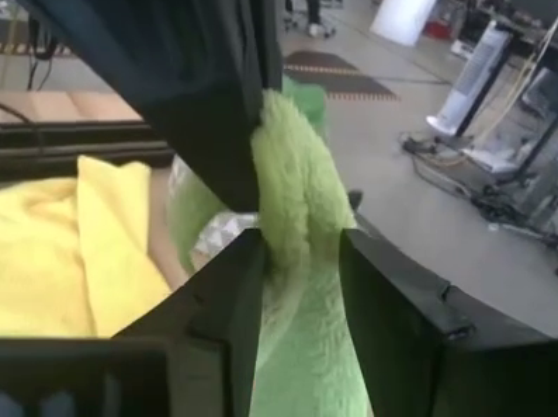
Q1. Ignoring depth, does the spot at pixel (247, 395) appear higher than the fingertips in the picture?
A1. no

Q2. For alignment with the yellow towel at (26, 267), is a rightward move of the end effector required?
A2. no

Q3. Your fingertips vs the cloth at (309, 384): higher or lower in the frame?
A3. higher

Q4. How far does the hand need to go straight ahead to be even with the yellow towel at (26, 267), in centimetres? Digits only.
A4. 19.4

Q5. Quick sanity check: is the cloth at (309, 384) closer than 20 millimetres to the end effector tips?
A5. no

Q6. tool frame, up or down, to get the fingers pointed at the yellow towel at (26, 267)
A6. down

